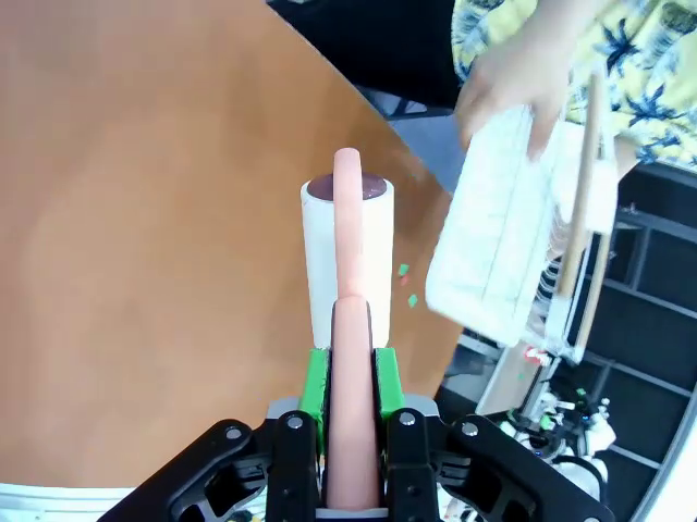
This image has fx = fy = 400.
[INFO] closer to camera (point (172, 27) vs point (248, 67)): point (172, 27)
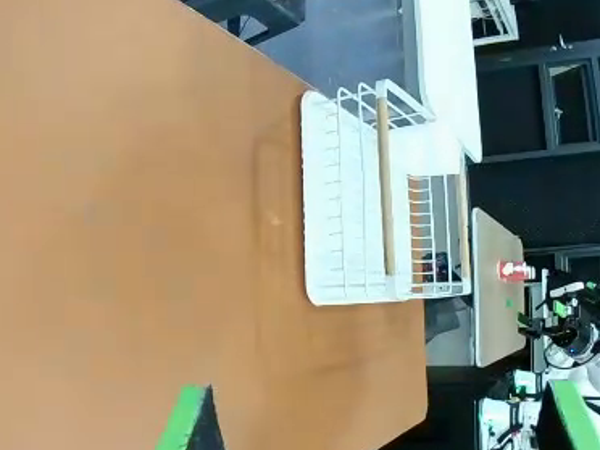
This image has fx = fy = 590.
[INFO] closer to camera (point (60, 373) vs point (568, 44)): point (60, 373)
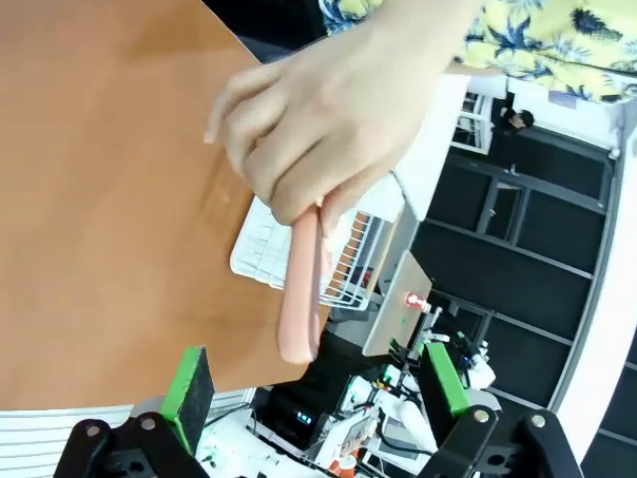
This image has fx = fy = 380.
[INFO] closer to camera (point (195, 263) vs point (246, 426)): point (195, 263)
